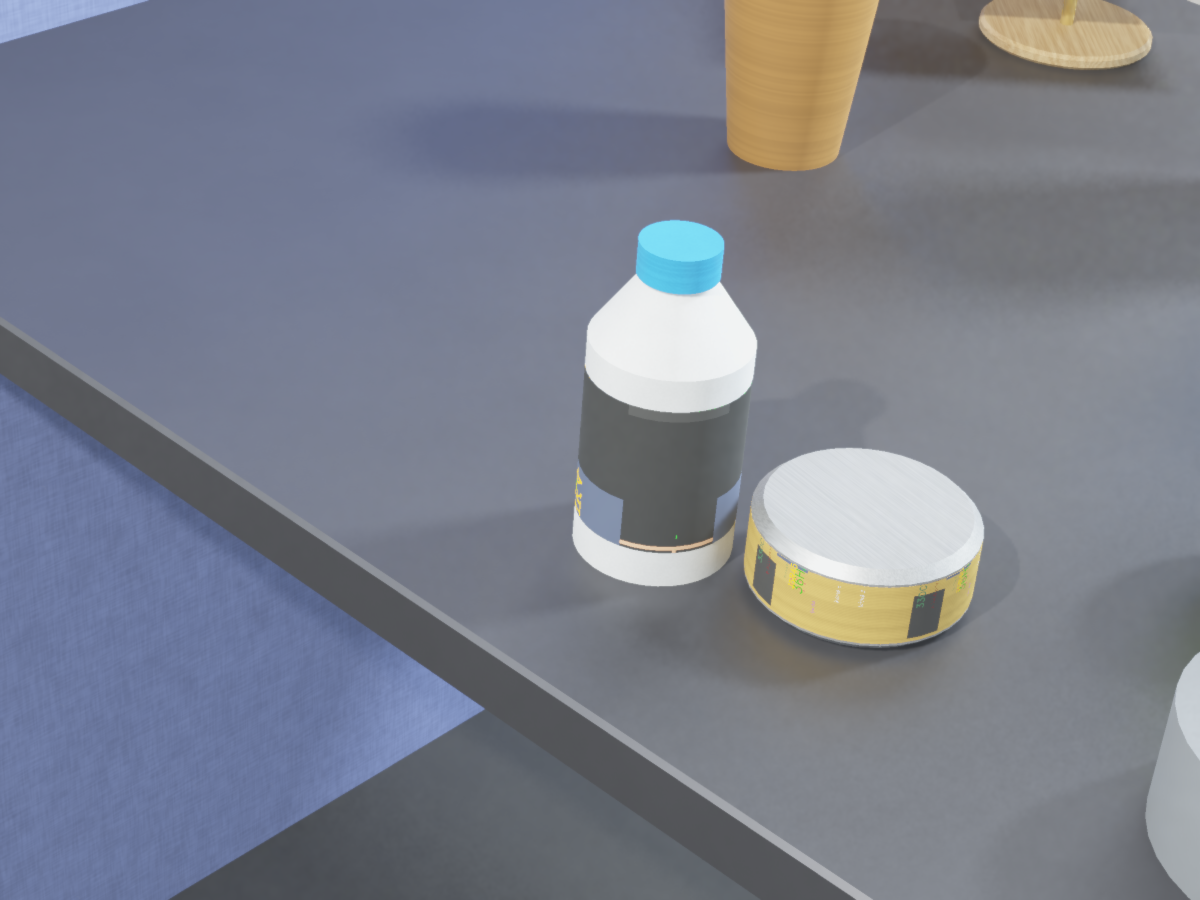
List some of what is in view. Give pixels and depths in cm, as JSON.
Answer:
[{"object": "can", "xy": [863, 547], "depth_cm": 80.6}]

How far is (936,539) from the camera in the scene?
0.814 meters

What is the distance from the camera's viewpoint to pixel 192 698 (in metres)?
1.543

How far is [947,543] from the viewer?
2.664 ft

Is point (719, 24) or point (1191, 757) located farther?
point (719, 24)

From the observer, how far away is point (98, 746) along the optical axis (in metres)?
1.493

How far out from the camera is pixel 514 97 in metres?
1.185

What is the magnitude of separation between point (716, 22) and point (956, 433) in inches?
16.81

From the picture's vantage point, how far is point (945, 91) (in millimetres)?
1228

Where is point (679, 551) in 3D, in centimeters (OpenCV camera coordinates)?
(2.9, 3.7, 83.0)

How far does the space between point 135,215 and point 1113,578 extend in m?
0.477

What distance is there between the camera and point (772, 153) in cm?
112.9

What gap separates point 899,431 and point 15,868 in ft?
2.608

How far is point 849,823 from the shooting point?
0.737 m

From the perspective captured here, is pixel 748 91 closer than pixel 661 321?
No

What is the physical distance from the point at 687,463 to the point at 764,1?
352mm

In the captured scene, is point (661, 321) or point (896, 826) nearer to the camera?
point (896, 826)

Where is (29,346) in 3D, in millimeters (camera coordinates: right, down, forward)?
(-239, -43, 954)
